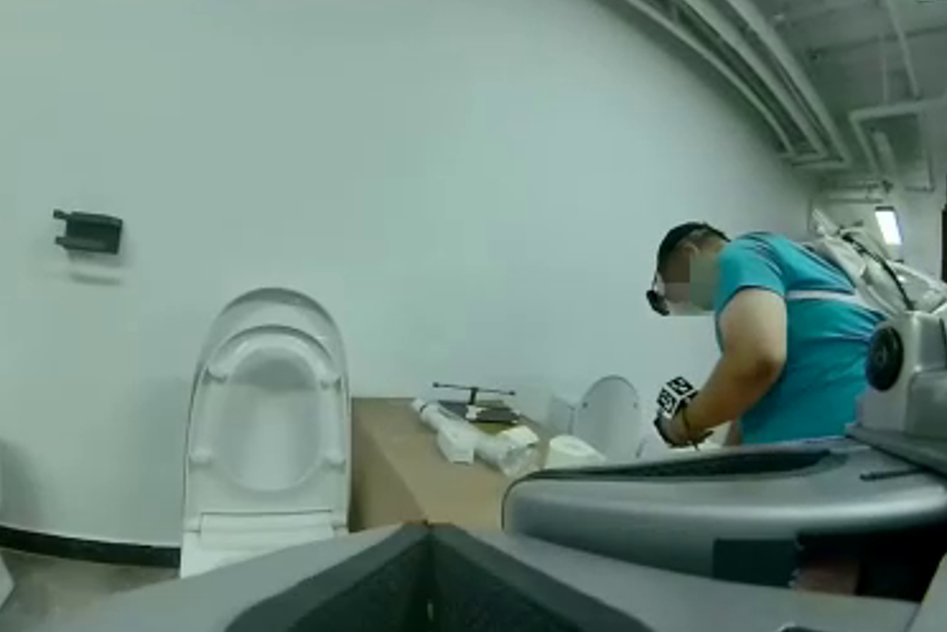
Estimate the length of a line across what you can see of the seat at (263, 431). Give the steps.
Physical size ≈ 37.0 cm
Edge pixels: (187, 431), (350, 431)
Size in pixels = 350 - 187 = 163 px
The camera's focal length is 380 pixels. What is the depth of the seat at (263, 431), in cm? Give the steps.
Distance from the camera = focal length × physical size / size in pixels = 380 × 37.0 / 163 = 86.3 cm
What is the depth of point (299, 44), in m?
1.001
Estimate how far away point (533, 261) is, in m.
1.415
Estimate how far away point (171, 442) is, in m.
1.032
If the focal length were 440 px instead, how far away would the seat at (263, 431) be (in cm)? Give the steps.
Distance from the camera = focal length × physical size / size in pixels = 440 × 37.0 / 163 = 99.9 cm
